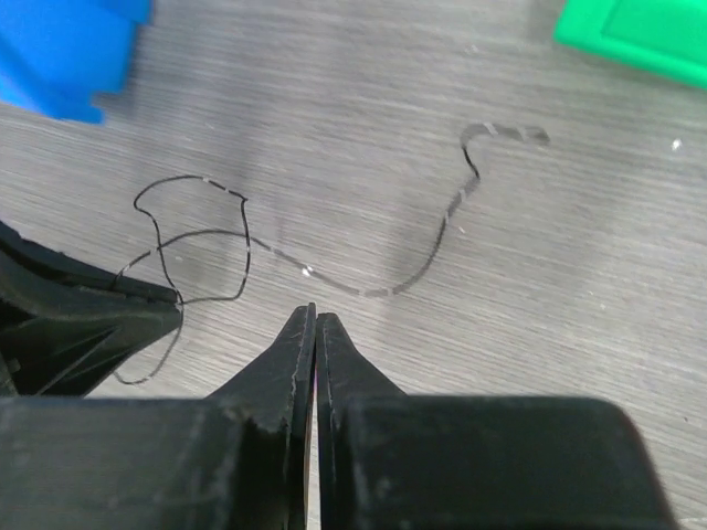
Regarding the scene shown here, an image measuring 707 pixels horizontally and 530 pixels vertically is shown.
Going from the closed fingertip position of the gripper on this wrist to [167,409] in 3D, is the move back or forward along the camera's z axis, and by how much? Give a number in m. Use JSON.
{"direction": "back", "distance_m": 0.116}

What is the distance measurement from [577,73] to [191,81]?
193mm

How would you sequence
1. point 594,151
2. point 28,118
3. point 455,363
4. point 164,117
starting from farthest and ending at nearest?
point 28,118 → point 164,117 → point 455,363 → point 594,151

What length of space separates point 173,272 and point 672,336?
25.4cm

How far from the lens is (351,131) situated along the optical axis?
23.9cm

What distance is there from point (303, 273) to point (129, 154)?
12.9 centimetres

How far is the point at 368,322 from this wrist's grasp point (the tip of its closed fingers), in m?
0.104

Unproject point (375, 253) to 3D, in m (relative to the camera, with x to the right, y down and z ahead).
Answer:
(0.010, -0.006, 0.244)

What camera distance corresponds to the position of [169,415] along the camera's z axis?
33 mm

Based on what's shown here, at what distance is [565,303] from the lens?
0.734 feet

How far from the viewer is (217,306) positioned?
273 mm

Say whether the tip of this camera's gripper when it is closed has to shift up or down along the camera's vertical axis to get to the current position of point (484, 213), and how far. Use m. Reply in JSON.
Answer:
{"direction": "up", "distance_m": 0.041}

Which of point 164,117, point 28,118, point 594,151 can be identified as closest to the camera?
point 594,151

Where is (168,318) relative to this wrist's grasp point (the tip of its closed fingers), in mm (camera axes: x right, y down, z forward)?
(-75, 8, 71)

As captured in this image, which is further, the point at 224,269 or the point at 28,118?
the point at 28,118

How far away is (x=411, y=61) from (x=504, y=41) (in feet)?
0.136

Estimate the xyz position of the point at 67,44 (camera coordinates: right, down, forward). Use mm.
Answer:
(-134, -104, 215)

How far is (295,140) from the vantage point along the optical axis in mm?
247

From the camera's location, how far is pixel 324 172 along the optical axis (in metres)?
0.246

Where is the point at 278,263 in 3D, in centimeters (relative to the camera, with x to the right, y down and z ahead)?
(-4.1, -0.1, 25.9)

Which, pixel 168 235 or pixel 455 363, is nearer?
pixel 455 363

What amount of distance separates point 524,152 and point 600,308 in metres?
0.078

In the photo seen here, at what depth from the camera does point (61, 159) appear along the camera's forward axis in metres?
0.290

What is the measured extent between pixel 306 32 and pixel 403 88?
0.058m

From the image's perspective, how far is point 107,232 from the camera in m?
0.287

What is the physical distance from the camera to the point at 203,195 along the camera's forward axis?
266 mm

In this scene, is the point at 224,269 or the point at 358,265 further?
the point at 224,269
